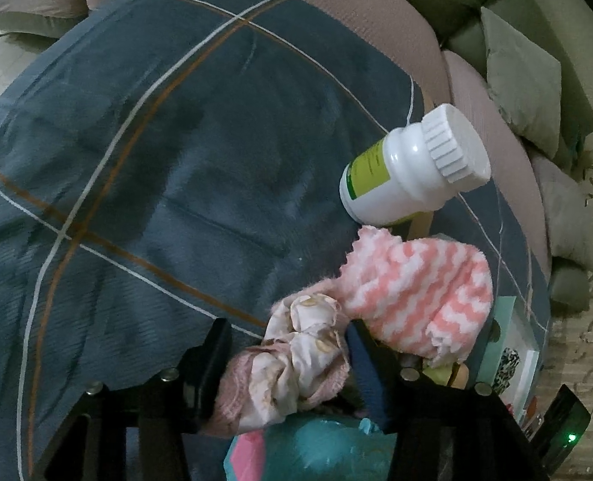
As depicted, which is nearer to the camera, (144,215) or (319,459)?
(319,459)

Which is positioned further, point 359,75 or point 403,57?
point 403,57

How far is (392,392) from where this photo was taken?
0.216ft

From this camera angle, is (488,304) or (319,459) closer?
(319,459)

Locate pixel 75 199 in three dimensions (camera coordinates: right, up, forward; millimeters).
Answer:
(-115, 24, 100)

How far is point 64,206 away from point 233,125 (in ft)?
0.363

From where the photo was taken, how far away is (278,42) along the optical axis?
0.179m

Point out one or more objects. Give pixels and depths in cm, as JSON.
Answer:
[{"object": "pink-and-cream scrunchie", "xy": [292, 361], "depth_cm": 9.0}]

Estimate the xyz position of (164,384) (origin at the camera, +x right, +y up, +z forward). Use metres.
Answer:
(-0.040, -0.044, 0.064)

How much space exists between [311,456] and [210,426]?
3.8 cm

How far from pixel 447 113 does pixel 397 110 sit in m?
0.151

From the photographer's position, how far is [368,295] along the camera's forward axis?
15.2cm

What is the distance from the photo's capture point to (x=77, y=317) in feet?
0.306

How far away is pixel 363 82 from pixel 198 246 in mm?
224

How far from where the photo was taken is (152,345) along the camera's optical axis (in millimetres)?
111

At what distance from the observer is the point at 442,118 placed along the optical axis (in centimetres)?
11.1

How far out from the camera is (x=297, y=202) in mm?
166

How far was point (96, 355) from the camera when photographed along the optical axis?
9.4 cm
